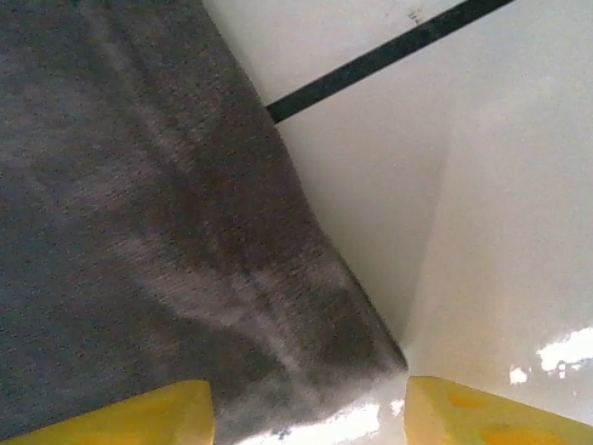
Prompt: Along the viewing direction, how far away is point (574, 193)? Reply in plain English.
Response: It's roughly 8.8 centimetres from the lens.

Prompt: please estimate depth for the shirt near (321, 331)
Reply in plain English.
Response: Maybe 10.1 centimetres.

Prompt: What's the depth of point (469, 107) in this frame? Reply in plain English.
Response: The camera is 8.9 centimetres from point (469, 107).

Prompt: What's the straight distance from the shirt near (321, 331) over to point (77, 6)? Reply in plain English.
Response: 8.4 centimetres or so.

